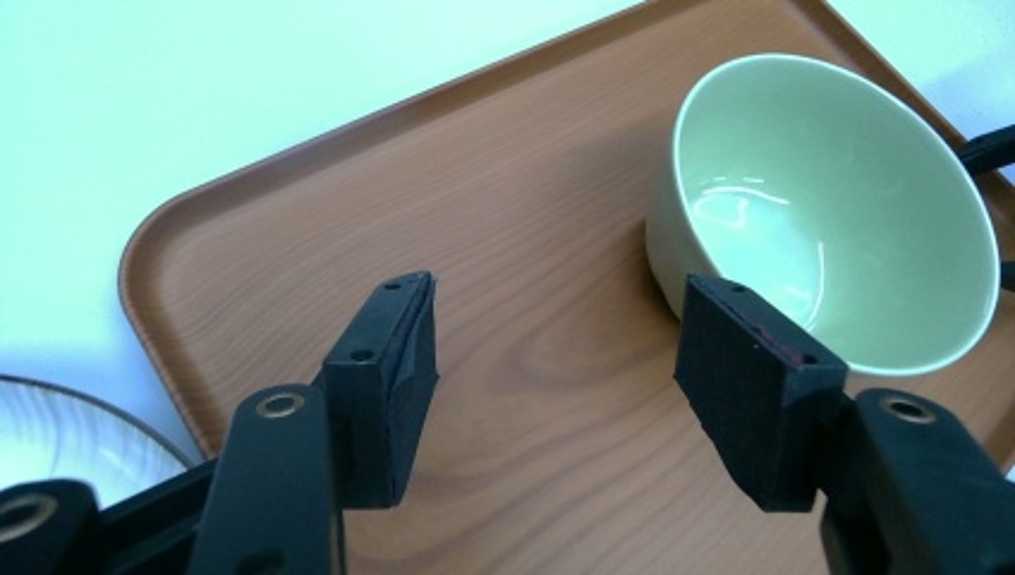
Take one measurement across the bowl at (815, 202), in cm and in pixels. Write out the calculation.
Real span ≈ 12.0 cm
Edges: (666, 161), (997, 266)
Span in pixels = √((997 - 666)² + (266 - 161)²) = 347 px
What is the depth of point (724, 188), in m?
0.230
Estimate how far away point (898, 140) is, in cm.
19.7
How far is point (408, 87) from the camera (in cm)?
23.4
